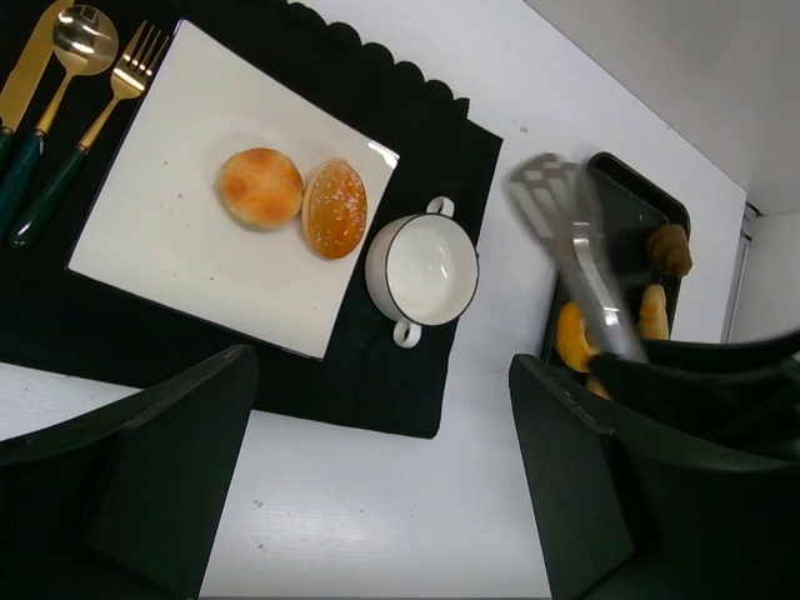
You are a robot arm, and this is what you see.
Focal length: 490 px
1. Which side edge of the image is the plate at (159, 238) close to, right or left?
Left.
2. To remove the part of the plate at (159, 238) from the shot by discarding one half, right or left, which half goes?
Left.
